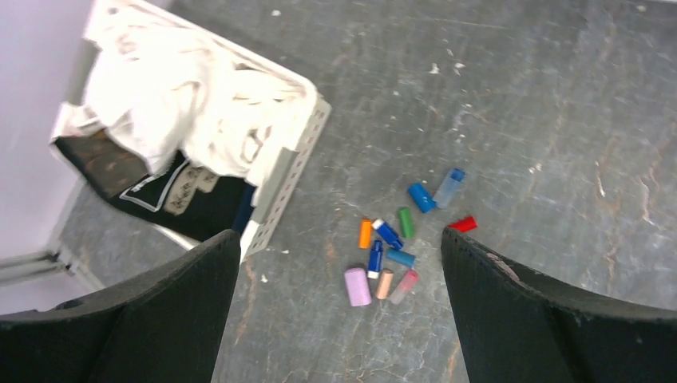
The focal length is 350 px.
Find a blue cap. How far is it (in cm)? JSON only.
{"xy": [421, 197], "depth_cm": 35.8}
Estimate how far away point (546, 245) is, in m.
0.338
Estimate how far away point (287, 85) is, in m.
0.347
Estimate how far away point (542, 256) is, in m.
0.339
